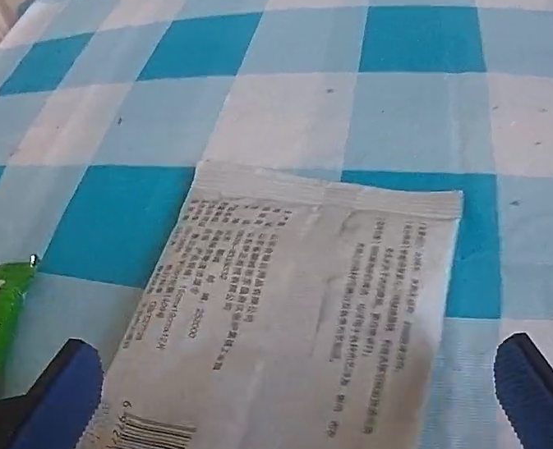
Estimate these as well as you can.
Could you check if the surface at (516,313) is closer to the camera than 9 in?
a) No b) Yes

b) Yes

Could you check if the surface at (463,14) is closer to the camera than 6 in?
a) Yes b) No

b) No

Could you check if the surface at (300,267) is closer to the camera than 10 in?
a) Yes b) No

a) Yes

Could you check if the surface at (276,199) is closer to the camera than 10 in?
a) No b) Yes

b) Yes

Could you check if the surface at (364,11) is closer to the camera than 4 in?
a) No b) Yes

a) No

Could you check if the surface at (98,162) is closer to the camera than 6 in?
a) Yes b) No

b) No

